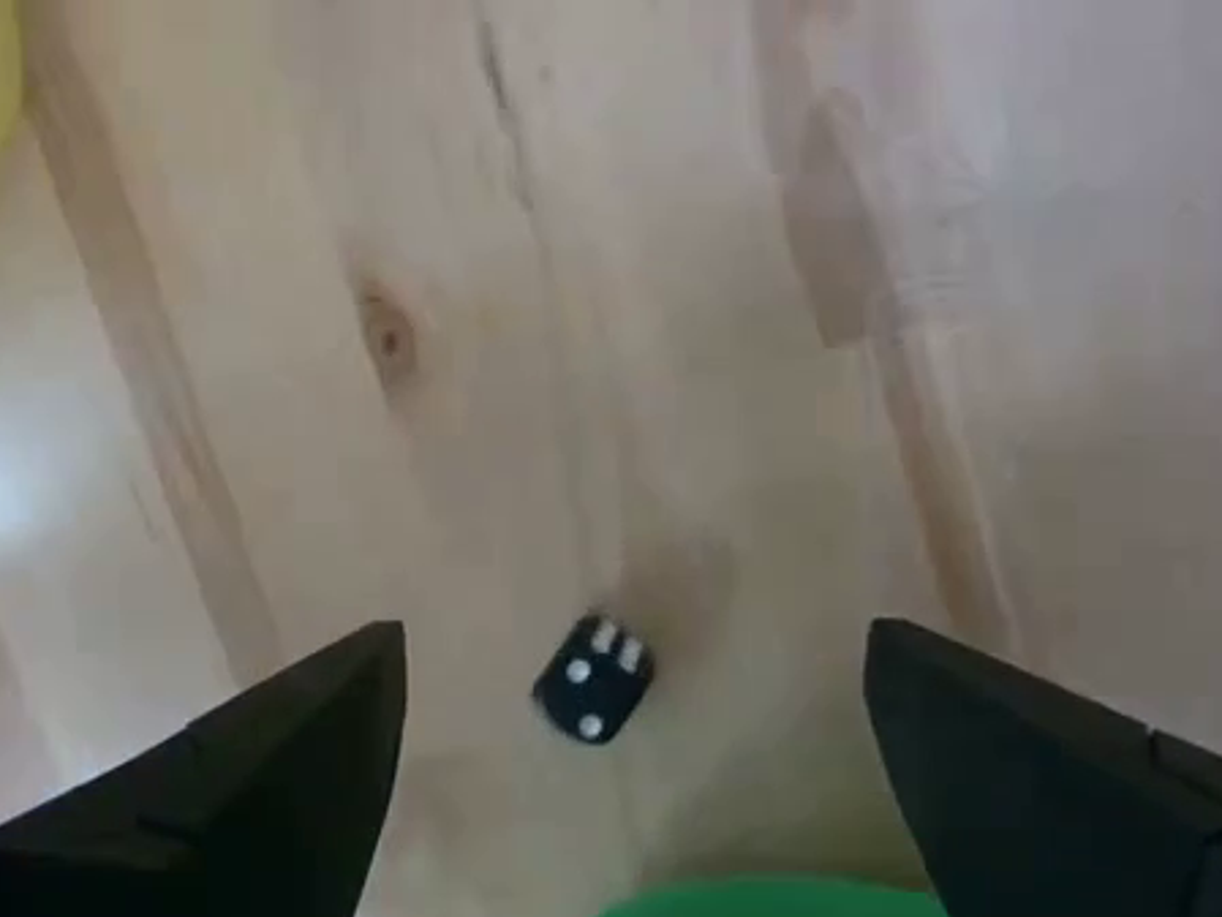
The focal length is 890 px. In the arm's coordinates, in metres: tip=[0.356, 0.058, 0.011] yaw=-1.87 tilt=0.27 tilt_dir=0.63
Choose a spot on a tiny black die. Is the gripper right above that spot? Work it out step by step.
Tiny black die: pixel (597, 676)
Where the gripper would land: (663, 603)
Offset right in the image ≈ -0.008 m
Offset up in the image ≈ -0.009 m
Image right, in the arm's axes = (cos(yaw), sin(yaw)) = (cos(-1.87), sin(-1.87)) = (-0.295, -0.956)
Image up, in the arm's axes = (-sin(yaw), cos(yaw)) = (0.956, -0.295)
Move = offset right · image right + offset up · image up = -0.008 · (-0.295, -0.956) + (-0.009) · (0.956, -0.295) = (-0.006, 0.010) m
New position = tip + move = (0.356, 0.058) + (-0.006, 0.010) = (0.350, 0.068) m
Length of the move = √((-0.006)² + 0.010²) = 0.012 m
Lined up (within 0.02 m)? 0.012 < 0.02, so yes
